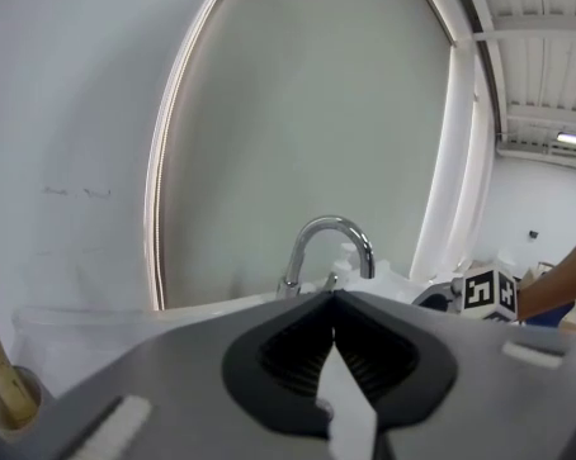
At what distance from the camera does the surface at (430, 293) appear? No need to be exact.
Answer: 294 mm.
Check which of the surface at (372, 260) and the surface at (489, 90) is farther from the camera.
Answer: The surface at (489, 90).
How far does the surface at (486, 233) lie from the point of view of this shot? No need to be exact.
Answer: 2497 mm.
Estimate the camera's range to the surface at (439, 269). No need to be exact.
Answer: 1256 mm.
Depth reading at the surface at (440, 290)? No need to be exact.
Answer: 277 mm.
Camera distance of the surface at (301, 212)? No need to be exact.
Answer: 590 mm.
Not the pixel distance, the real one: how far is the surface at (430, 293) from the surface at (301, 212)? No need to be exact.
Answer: 411 mm.
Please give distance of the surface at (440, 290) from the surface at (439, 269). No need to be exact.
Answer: 1373 mm.
